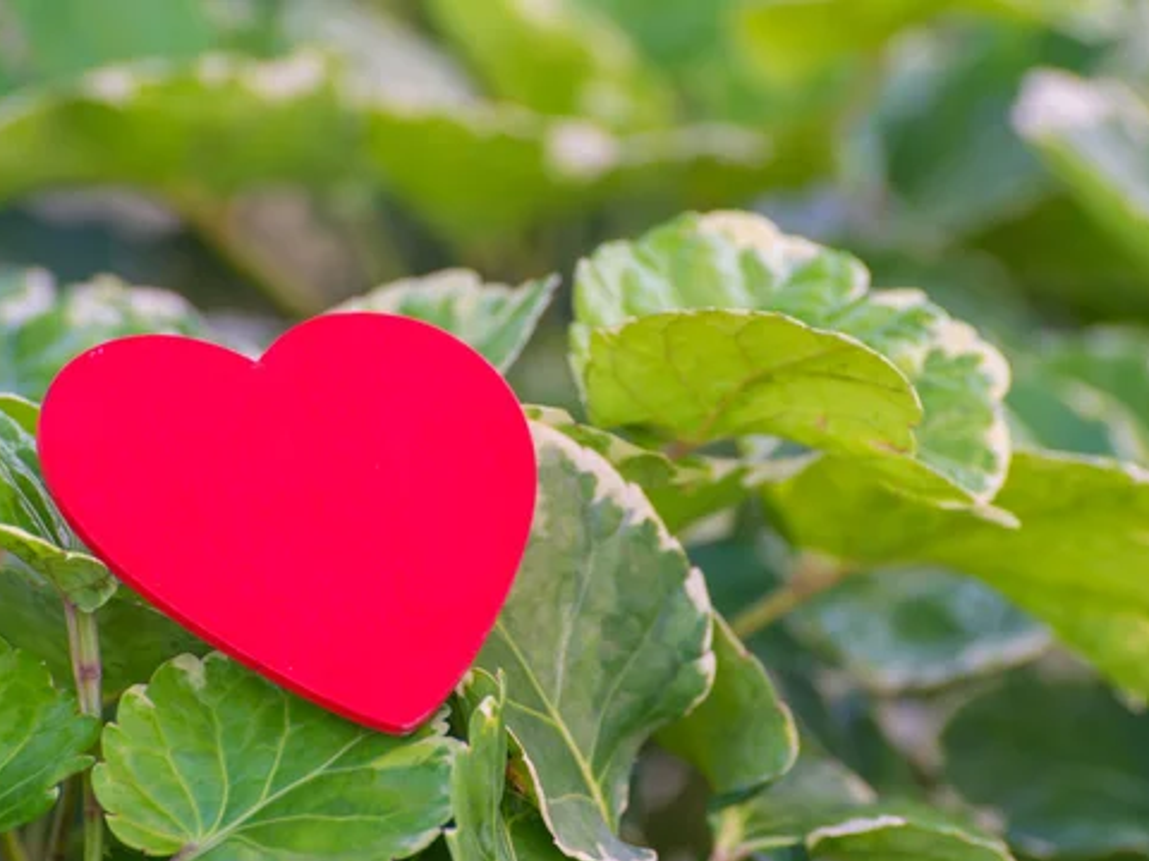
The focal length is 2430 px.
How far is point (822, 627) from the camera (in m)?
0.413
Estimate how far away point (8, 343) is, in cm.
35.9
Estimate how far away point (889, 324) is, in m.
0.308
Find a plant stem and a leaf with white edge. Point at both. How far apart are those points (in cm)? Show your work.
Plant stem: at (788, 596), depth: about 36.7 cm
Leaf with white edge: at (1056, 563), depth: about 34.5 cm
Offset across the image: about 3.7 cm
Depth offset = 36.7 - 34.5 = 2.2 cm
Total distance = sqrt(offset across the image^2 + depth offset^2) = sqrt(3.7^2 + 2.2^2) = 4.3 cm
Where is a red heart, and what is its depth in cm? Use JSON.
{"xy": [307, 501], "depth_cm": 28.7}
